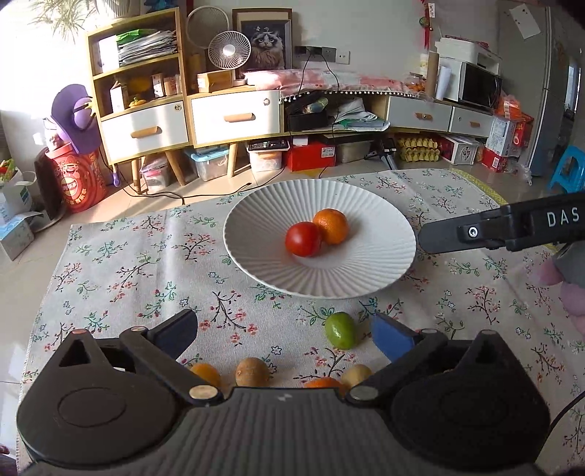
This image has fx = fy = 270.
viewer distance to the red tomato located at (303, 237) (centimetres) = 28.1
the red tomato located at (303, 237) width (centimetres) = 3.8
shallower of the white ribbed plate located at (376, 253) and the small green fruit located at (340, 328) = small green fruit
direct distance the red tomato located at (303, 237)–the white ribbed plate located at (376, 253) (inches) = 3.2
